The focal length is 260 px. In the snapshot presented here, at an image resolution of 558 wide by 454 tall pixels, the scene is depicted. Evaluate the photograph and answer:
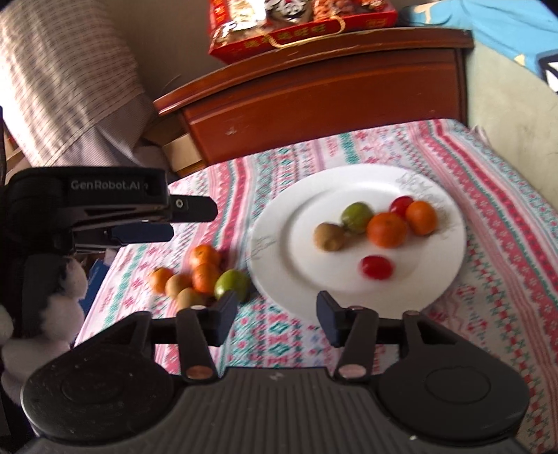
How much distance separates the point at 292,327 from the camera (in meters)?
0.192

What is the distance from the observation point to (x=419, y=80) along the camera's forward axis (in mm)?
284

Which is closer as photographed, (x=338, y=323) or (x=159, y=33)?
(x=338, y=323)

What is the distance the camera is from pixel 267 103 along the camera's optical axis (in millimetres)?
340

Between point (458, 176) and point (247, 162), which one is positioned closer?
point (458, 176)

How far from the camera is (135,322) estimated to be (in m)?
0.076

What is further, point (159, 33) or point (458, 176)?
point (159, 33)

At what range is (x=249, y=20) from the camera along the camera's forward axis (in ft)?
1.294

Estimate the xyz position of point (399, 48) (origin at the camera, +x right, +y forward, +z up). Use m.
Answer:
(0.165, 0.249, 0.248)

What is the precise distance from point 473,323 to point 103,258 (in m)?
0.642

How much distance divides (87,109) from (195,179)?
1.070 feet

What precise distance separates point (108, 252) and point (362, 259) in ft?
1.795

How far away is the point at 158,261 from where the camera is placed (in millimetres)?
314

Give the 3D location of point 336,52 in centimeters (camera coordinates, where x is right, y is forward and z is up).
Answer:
(7.8, 26.7, 23.5)

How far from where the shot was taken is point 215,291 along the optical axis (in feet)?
0.739

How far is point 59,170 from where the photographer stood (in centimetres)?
8.1

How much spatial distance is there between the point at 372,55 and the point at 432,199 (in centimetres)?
21.5
